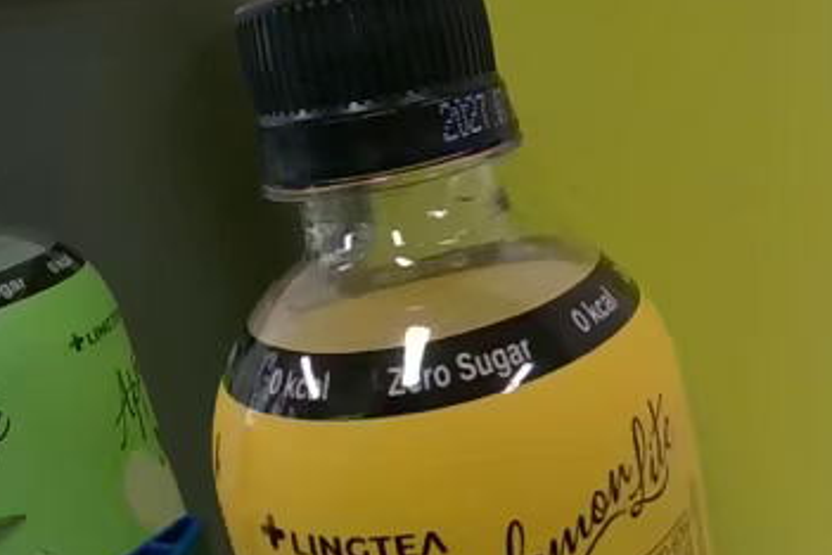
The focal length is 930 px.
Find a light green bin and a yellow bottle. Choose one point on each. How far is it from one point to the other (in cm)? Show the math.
Light green bin: pixel (769, 79), depth ≈ 19.3 cm
Yellow bottle: pixel (463, 515), depth ≈ 9.7 cm
Difference across the image ≈ 8.4 cm
Depth difference = 19.3 - 9.7 = 9.6 cm
Straight-line distance = √(difference across the image² + depth difference²) = √(8.4² + 9.6²) = 12.8 cm
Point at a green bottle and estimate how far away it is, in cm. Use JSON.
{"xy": [77, 458], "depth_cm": 19.5}
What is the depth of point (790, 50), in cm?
19.2
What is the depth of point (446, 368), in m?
0.100
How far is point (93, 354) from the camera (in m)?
0.200
